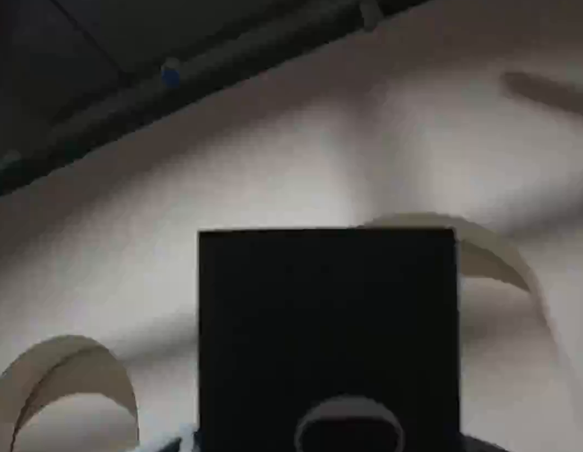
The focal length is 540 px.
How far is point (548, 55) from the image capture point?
165.0 cm

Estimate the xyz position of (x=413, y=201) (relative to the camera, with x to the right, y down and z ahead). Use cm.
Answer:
(36.8, -7.9, 161.2)

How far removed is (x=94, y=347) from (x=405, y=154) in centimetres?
133.0

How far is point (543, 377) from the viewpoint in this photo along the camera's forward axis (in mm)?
1402

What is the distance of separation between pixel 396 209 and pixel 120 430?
4.106 ft

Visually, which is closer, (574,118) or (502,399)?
(502,399)

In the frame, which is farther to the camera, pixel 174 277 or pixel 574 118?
pixel 174 277

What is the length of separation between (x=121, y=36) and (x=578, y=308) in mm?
3660

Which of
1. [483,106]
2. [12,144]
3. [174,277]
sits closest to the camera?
[483,106]

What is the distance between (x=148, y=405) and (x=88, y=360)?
1.743 feet

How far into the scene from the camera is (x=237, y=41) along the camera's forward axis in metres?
2.15

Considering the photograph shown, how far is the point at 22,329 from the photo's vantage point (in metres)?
2.03

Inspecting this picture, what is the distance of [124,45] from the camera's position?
4011 mm

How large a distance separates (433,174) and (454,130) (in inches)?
6.58

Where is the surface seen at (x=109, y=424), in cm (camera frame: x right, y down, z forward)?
(-67.2, 71.8, 190.5)

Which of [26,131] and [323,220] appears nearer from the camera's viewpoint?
[323,220]

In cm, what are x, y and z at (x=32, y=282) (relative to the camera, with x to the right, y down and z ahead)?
(-103.3, 21.5, 211.3)

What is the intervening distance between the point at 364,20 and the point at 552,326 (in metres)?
1.27

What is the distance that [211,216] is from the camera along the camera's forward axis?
1896 millimetres

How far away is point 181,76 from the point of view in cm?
219.5

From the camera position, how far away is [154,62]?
13.592ft

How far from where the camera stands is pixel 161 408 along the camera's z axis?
1640mm

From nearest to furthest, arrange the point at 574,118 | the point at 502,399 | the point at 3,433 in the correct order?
the point at 502,399, the point at 574,118, the point at 3,433
